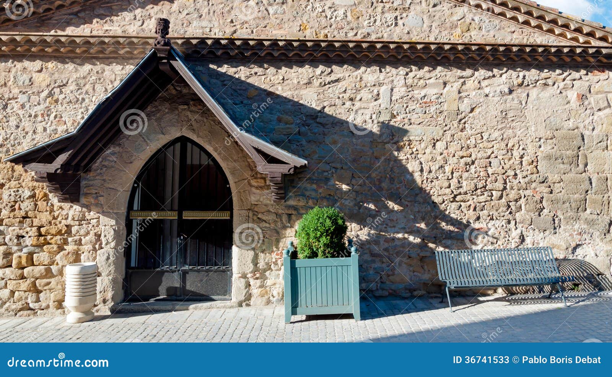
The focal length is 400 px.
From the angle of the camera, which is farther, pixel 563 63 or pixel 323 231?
pixel 563 63

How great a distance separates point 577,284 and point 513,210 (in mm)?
1502

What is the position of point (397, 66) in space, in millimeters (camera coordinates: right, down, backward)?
(1463, -1937, -6312)

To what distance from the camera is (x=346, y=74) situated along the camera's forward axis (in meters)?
6.28

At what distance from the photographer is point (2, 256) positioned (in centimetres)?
568

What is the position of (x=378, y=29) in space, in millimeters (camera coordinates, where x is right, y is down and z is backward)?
(1166, -2577, -6422)

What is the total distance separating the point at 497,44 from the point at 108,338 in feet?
22.2

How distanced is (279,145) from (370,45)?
2.11 meters

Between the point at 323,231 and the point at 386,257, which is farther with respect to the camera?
the point at 386,257

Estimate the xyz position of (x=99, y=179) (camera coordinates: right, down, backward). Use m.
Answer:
(-3.04, -0.13, -5.84)

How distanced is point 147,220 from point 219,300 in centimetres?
163

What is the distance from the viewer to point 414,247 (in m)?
6.08

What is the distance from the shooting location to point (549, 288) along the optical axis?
6039mm

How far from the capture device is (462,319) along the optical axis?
498 cm

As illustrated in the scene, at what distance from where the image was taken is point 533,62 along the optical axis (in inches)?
250

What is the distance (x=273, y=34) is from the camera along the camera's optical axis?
6406mm

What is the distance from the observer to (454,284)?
17.9ft

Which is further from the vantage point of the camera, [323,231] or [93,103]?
[93,103]

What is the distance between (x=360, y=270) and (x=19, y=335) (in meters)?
4.44

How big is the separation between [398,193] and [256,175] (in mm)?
2202

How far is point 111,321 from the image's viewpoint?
17.1ft
